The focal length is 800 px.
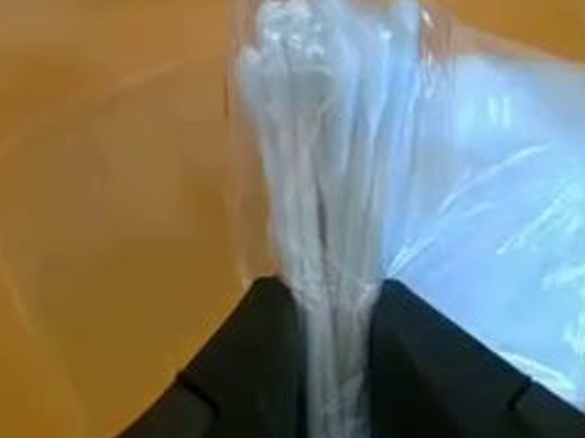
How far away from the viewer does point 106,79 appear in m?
0.191

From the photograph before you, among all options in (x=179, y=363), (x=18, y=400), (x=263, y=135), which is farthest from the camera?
(x=179, y=363)

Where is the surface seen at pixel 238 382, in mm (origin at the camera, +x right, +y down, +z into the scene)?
(-5, 15, 74)

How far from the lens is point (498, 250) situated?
4.72 inches

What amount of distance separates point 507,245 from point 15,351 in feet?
0.390

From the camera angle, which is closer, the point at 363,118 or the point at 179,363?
the point at 363,118

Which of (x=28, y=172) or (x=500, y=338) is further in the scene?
(x=28, y=172)

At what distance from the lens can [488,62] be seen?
123 millimetres

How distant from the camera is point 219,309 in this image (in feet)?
0.644

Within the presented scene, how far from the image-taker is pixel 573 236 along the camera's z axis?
0.126 m

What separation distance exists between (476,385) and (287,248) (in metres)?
0.035

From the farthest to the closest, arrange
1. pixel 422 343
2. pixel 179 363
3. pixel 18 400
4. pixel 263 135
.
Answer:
pixel 179 363
pixel 18 400
pixel 263 135
pixel 422 343

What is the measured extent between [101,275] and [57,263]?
1.1cm

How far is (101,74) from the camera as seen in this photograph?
0.189m

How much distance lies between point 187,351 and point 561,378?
0.099 metres

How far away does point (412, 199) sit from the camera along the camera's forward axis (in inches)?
4.45

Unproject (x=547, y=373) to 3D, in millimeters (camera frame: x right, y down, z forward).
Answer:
(38, 23, 121)

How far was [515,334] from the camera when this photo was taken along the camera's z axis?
0.121m

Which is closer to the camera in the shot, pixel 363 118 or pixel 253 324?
pixel 253 324

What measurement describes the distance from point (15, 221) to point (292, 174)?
107 mm

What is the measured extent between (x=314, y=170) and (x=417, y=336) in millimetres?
29

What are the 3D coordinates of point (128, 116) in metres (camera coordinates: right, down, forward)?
(-0.041, -0.026, 0.195)

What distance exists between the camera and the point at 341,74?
0.110 metres
